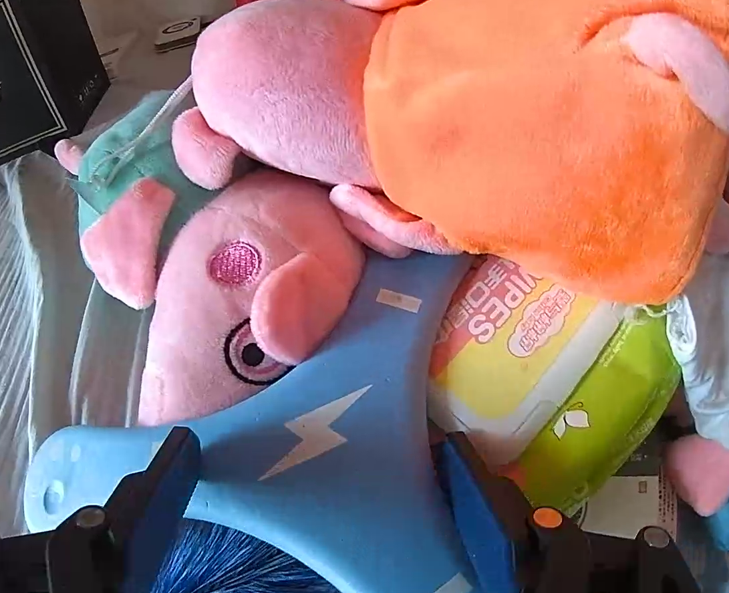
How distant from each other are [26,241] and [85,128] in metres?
0.157

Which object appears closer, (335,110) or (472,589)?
(472,589)

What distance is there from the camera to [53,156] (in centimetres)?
27.2

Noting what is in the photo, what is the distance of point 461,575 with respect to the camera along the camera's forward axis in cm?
7.3

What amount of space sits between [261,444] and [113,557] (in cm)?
5.4

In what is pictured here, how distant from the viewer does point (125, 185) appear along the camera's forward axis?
138 mm

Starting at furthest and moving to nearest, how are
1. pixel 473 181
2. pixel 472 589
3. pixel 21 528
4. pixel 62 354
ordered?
pixel 62 354, pixel 21 528, pixel 473 181, pixel 472 589

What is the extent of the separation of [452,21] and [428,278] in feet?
0.270

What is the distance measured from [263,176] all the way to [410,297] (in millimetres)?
70

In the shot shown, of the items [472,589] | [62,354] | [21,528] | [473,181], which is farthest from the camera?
[62,354]

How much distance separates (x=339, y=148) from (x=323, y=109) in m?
0.014

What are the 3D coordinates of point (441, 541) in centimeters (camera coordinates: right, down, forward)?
(1.9, 5.4, 8.0)

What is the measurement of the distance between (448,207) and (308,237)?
0.049 meters

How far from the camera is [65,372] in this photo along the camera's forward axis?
0.536ft

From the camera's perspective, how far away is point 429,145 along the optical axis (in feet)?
0.313

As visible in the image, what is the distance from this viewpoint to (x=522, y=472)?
3.76 inches

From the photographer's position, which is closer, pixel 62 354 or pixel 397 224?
pixel 397 224

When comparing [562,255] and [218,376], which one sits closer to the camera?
[562,255]

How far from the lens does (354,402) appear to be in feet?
0.357

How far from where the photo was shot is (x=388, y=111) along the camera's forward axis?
95mm

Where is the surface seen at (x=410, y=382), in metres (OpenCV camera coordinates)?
(0.013, 0.023, 0.111)

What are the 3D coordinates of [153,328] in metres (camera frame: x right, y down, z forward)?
(-0.078, 0.011, 0.138)

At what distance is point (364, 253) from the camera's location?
0.148 metres
